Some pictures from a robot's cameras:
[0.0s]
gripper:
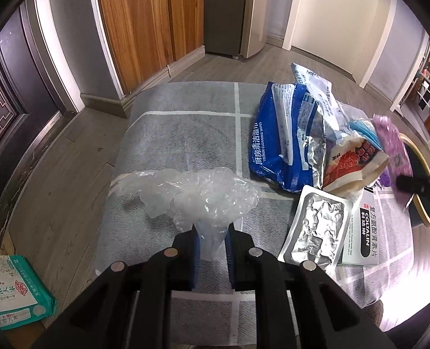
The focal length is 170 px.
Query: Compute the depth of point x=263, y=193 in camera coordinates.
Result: 19.3 centimetres
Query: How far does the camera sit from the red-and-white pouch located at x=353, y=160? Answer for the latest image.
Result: 17.1 centimetres
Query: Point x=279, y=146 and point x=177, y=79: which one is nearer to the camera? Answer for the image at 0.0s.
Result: point x=279, y=146
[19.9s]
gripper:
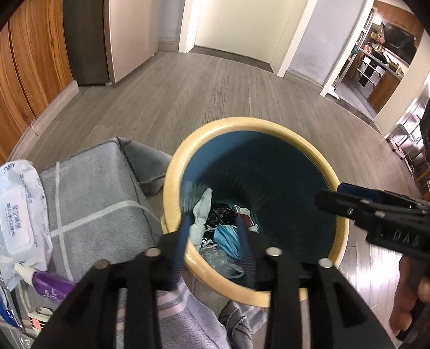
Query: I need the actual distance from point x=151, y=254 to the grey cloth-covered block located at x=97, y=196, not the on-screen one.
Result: 15.6 centimetres
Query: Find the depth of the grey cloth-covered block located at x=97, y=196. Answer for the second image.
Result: 17.8 centimetres
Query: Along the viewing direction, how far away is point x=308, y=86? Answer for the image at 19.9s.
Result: 110.7 centimetres
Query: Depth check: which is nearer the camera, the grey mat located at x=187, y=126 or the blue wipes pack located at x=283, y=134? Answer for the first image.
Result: the blue wipes pack
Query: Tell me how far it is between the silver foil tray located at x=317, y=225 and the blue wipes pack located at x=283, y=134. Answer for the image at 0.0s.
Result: 11.1 centimetres
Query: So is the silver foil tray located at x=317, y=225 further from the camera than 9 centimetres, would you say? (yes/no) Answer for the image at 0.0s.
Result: yes
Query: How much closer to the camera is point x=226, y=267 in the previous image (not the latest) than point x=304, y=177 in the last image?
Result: 11.2 centimetres
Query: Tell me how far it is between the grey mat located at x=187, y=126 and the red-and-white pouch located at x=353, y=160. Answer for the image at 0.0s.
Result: 23.6 centimetres
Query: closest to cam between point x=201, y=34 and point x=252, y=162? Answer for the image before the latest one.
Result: point x=252, y=162
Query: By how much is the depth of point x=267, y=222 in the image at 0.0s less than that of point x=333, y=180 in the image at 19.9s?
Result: 4.7 centimetres
